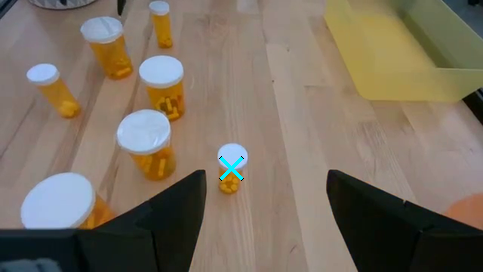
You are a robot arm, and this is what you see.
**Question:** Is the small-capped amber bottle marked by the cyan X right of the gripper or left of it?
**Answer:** Left

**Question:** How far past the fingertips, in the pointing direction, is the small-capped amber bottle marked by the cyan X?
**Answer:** 8.7 centimeters

